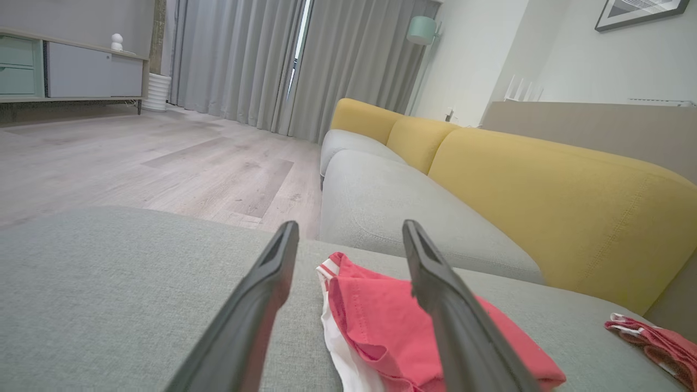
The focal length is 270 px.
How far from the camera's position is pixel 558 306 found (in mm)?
423

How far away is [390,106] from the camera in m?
3.535

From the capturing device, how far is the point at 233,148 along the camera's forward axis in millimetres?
2196

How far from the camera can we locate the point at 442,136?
5.440 feet

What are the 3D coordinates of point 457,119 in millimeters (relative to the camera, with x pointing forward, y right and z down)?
(2118, 872, -705)

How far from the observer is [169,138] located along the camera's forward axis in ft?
6.406

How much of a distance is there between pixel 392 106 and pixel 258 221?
2917mm

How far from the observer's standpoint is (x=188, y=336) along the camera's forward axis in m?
0.201

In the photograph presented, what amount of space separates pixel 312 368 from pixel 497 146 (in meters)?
1.183

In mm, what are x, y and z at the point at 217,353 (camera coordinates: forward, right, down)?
(55, -27, 31)

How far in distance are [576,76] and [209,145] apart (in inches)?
96.35

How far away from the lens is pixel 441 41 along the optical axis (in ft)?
9.277

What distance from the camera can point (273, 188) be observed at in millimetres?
1603

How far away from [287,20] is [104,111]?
2.145 m

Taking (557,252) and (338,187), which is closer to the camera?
(557,252)

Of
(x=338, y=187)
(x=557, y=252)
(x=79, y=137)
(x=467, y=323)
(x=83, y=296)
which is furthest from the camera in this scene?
(x=79, y=137)

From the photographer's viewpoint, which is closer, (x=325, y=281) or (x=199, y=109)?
(x=325, y=281)

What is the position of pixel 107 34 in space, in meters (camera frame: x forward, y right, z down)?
(2.091, -2.000, -1.440)

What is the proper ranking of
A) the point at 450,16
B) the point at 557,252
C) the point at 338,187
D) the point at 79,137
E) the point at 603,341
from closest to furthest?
the point at 603,341
the point at 557,252
the point at 338,187
the point at 79,137
the point at 450,16

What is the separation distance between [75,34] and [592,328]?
3126mm

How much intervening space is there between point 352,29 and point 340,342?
12.228ft

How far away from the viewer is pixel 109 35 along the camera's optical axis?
2108mm

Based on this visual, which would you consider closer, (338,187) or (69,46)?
(338,187)
